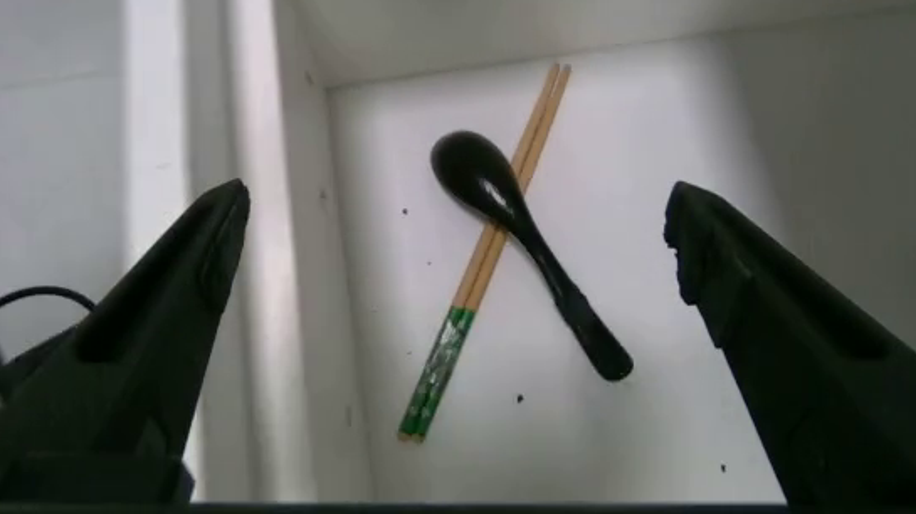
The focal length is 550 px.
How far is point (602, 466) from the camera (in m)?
0.25
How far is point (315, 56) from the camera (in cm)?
29.6
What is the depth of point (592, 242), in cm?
27.7
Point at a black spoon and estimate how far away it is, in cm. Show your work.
Pixel: (471, 168)
Endpoints: (444, 136), (631, 361)
Size in the image = √((631 - 444)² + (361 - 136)²) = 293 px
Actual size ≈ 14.6 cm
Distance from the camera = focal length × actual size / size in the image = 550 × 14.6 / 293 = 27.4 cm
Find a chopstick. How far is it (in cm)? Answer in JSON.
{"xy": [468, 298], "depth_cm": 28.4}
